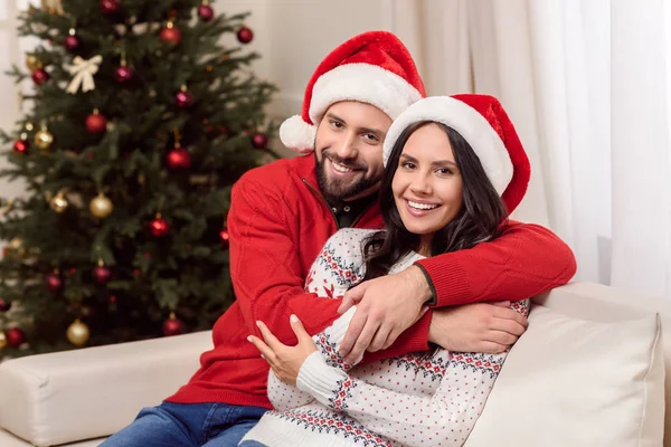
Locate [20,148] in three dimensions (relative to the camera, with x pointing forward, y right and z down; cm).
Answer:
(336, -120, -29)

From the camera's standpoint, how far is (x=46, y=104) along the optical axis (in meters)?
3.28

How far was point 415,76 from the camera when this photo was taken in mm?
2119

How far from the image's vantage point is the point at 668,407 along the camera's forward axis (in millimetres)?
1468

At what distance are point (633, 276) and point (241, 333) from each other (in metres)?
0.97

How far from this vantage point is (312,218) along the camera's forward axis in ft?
6.72

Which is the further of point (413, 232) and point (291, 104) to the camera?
point (291, 104)

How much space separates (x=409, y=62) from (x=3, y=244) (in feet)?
9.11

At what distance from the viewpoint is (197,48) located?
3.38 meters

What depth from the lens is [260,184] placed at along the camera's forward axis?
6.68 feet

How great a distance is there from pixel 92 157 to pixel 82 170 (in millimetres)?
63

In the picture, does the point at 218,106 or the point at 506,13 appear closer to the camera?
the point at 506,13

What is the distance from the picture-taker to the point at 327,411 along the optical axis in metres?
1.68

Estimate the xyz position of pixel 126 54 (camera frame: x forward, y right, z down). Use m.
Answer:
(3.27, -0.78, -0.63)

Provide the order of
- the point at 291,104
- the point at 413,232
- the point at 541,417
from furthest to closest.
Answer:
1. the point at 291,104
2. the point at 413,232
3. the point at 541,417

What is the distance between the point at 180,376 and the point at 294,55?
2.21m

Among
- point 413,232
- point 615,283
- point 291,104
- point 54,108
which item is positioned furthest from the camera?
point 291,104

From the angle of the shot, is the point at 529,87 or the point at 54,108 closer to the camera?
the point at 529,87

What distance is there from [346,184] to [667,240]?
2.58 ft

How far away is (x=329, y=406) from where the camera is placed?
1613 mm

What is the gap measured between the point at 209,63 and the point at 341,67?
152 cm

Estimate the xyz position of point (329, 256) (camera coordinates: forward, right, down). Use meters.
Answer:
(1.83, -0.01, 0.07)

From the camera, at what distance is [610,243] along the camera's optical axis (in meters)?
2.45
